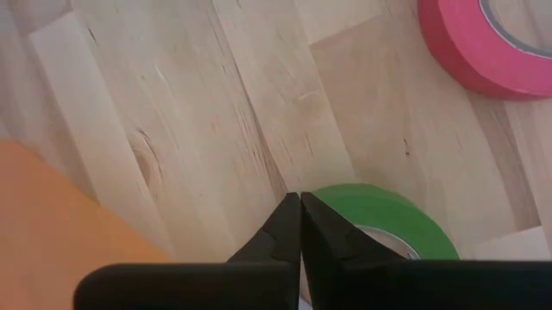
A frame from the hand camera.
(1) Closer to the jaws, the green tape roll at (373, 207) or is it the pink tape roll at (501, 68)?
Solution: the green tape roll
